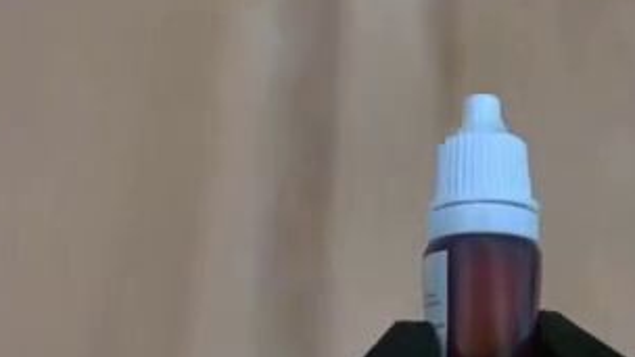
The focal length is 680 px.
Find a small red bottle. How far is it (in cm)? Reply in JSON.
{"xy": [483, 257], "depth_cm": 9.3}
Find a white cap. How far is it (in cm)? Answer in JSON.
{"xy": [483, 201], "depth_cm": 9.6}
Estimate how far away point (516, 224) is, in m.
0.096
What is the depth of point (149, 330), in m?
0.211
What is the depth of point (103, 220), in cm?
22.1
